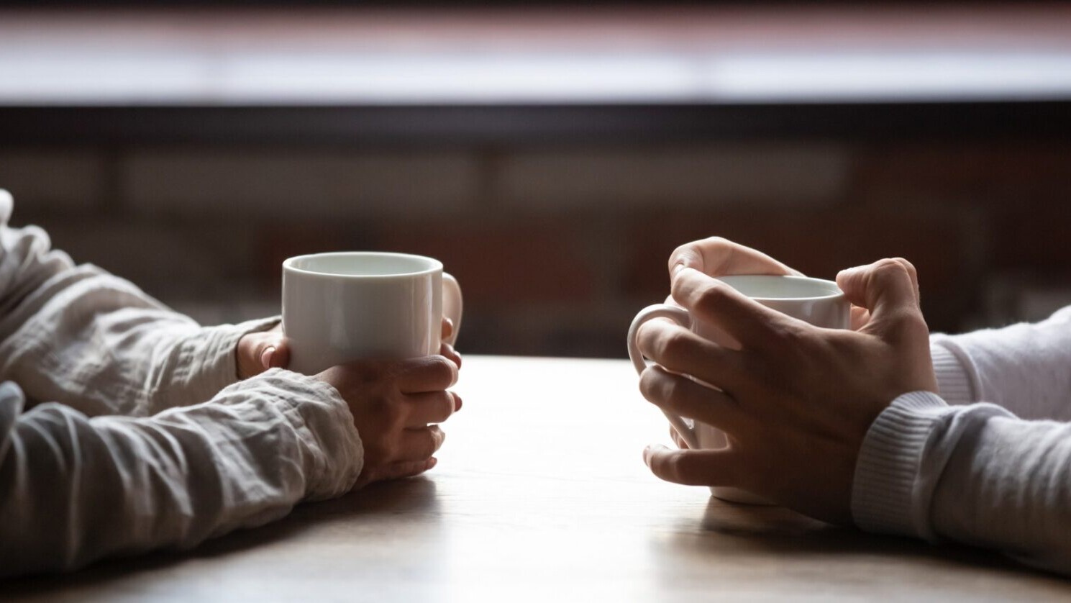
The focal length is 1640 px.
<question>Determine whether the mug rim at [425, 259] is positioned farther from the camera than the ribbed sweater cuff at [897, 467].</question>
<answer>Yes</answer>
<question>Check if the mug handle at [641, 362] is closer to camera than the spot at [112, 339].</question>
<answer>Yes</answer>
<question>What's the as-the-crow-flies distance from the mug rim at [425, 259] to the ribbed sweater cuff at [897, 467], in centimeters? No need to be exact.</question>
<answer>Approx. 30 cm</answer>
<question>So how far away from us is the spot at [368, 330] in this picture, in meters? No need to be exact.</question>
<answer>Approx. 0.89 m</answer>
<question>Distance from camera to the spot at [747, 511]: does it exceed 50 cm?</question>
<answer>Yes</answer>
